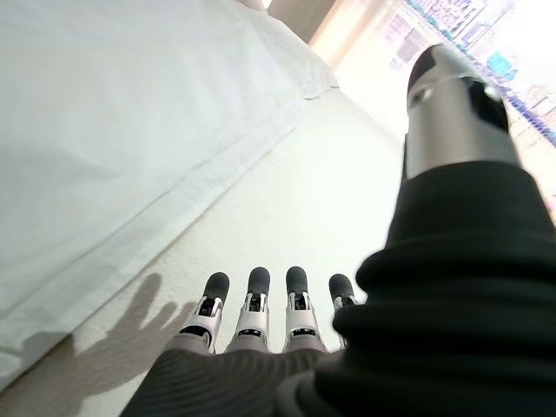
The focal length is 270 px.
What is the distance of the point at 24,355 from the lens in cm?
20.8

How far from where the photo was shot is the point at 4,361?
204mm

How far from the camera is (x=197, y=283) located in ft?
0.855

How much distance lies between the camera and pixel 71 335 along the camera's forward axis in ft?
0.724

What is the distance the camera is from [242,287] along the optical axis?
26.9 centimetres

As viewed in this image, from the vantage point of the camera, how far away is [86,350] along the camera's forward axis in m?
0.221
